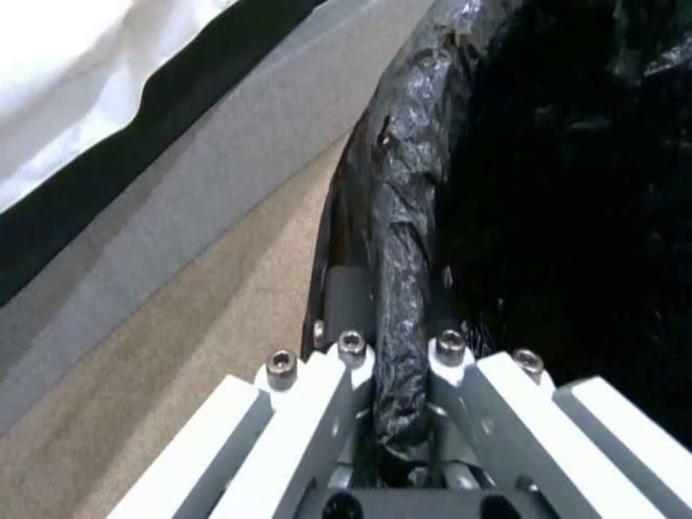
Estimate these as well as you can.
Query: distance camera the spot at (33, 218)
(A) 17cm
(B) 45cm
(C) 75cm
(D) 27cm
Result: (D) 27cm
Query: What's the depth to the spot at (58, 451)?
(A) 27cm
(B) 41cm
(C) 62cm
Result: (B) 41cm
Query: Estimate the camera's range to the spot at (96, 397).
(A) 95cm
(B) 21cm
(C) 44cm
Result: (C) 44cm
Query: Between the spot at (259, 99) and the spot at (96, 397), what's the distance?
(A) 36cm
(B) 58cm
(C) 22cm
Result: (A) 36cm
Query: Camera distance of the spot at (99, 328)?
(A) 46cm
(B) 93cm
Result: (A) 46cm
